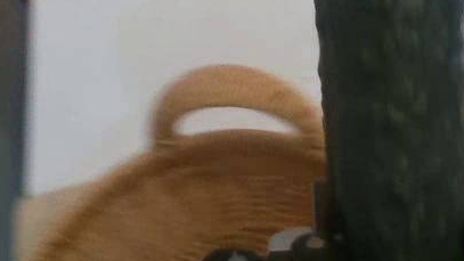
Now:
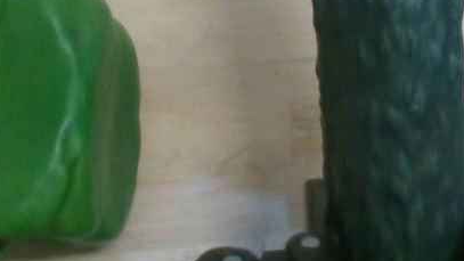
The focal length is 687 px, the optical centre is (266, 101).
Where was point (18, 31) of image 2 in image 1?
out of view
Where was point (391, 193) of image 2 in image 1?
moved
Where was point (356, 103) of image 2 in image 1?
moved
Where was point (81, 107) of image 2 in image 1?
out of view
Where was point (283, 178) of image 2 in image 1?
out of view
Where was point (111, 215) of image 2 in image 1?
out of view
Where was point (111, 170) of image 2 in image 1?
out of view
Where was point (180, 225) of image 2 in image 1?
out of view
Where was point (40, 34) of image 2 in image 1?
out of view
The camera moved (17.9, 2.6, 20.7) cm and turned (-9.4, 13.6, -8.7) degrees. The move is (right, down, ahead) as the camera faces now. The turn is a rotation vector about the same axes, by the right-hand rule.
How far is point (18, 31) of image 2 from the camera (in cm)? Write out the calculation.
Match in image 1: out of view, so can't triangulate
Estimated depth: about 18.9 cm
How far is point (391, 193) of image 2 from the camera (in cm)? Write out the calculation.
Match in image 1: it moved, so can't triangulate
Estimated depth: about 14.2 cm
